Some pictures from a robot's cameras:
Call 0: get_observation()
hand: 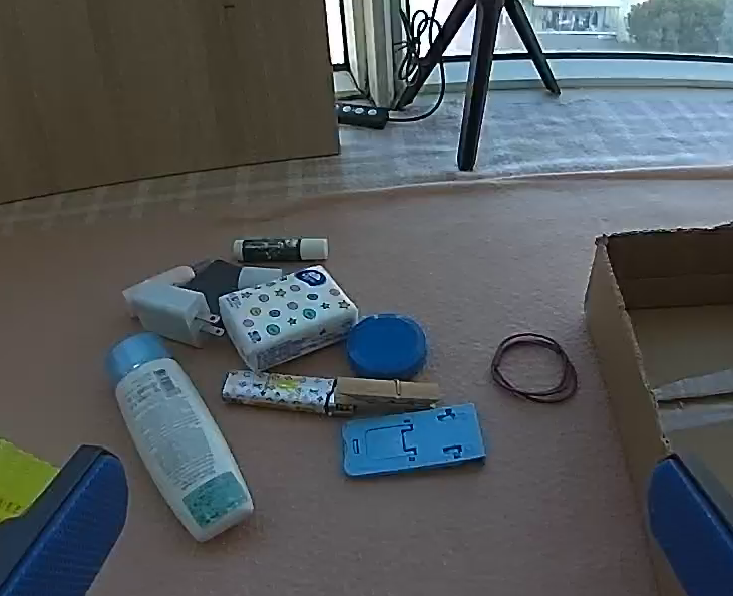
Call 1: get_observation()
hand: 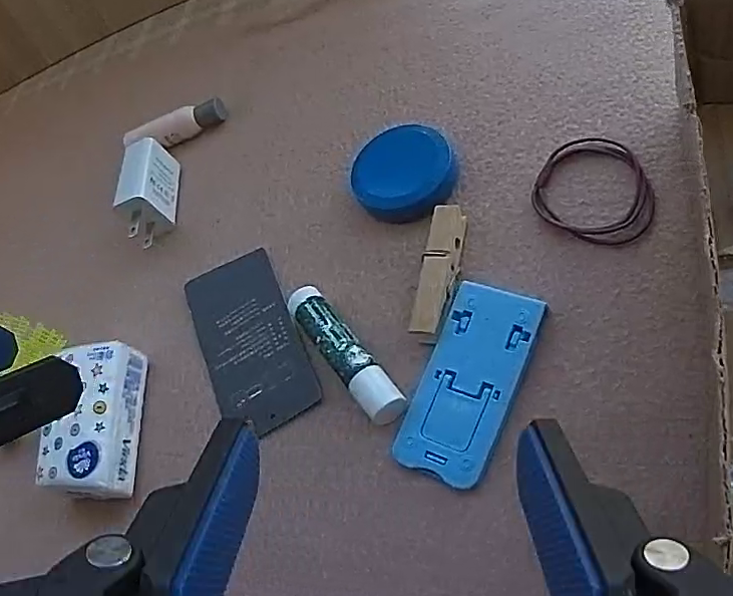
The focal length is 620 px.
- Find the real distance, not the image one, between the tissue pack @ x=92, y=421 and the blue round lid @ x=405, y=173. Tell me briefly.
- It comes to 187 mm.
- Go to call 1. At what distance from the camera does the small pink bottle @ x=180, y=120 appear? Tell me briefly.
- Maybe 363 mm.
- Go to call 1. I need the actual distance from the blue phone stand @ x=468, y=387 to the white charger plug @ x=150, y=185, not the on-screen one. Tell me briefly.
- Roughly 209 mm.
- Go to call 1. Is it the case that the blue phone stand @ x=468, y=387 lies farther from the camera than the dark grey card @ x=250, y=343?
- No.
